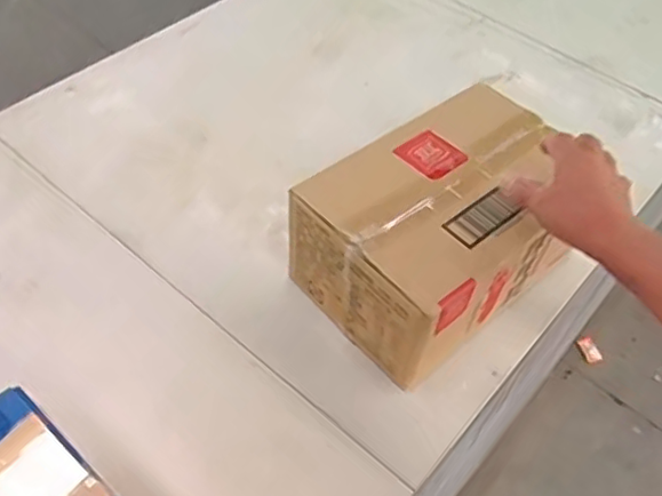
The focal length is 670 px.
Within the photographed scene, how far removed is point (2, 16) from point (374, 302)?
2173 millimetres

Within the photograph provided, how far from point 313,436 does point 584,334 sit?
1.223 meters

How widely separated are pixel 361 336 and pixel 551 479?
1.002 meters

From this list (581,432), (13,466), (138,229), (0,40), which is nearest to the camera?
(13,466)

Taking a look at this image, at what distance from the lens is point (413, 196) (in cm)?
79.0

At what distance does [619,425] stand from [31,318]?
4.524ft

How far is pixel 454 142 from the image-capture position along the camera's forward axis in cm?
79.2

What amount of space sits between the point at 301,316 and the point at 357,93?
0.425 meters

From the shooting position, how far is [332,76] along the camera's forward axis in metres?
1.066

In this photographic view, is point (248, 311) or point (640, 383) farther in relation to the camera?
point (640, 383)

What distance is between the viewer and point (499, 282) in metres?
0.722

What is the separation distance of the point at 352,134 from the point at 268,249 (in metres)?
0.289

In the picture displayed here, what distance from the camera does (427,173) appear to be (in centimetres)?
74.4

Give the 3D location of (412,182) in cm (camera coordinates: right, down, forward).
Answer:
(9.6, -7.8, 79.4)

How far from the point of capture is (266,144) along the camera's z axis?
0.999m

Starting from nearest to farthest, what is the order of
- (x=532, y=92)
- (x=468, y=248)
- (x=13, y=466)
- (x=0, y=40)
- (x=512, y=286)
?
(x=13, y=466) → (x=468, y=248) → (x=512, y=286) → (x=532, y=92) → (x=0, y=40)

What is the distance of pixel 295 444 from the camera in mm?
720

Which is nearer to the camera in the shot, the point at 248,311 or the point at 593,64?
the point at 248,311

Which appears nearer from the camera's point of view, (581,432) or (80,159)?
(80,159)

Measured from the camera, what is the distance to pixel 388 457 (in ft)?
2.319

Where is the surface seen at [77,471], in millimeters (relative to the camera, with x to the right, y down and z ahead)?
(-184, 162, 484)

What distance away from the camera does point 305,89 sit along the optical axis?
3.440ft

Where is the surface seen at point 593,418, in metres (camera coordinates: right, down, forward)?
(0.633, 0.411, 1.612)
